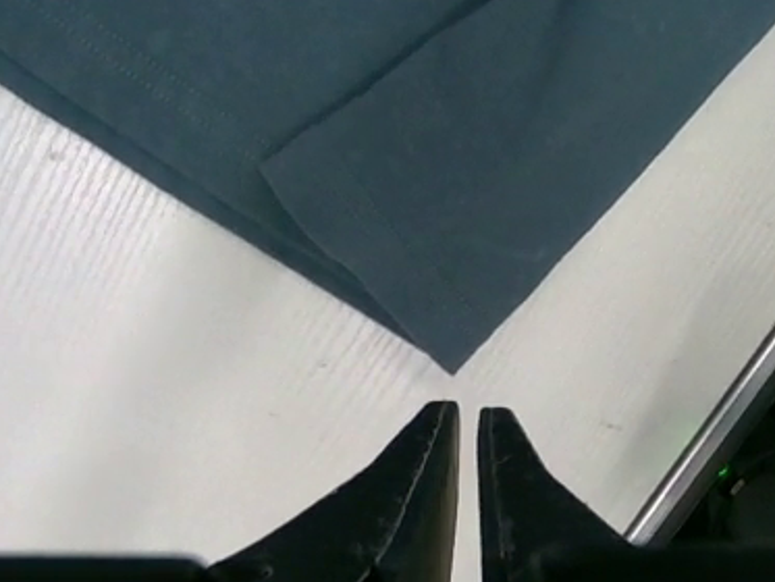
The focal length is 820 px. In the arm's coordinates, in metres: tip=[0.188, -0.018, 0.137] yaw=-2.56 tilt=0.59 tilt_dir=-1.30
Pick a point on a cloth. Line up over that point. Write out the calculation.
Cloth: pixel (397, 46)
Spot straight below the gripper: (404, 263)
Error right in the image ~ -0.001 m
Error up in the image ~ 0.066 m
Image right, in the arm's axes = (cos(yaw), sin(yaw)) = (cos(-2.56), sin(-2.56)) = (-0.836, -0.549)
Image up, in the arm's axes = (-sin(yaw), cos(yaw)) = (0.549, -0.836)
Move = error right * image right + error up * image up = -0.001 * (-0.836, -0.549) + 0.066 * (0.549, -0.836) = (0.037, -0.055) m
Goal = tip + move = (0.188, -0.018) + (0.037, -0.055) = (0.225, -0.073) m
Length of the move = sqrt(0.037**2 + (-0.055)**2) = 0.066 m
Already lined up (within 0.02 m)? 0.066 >= 0.02, so no
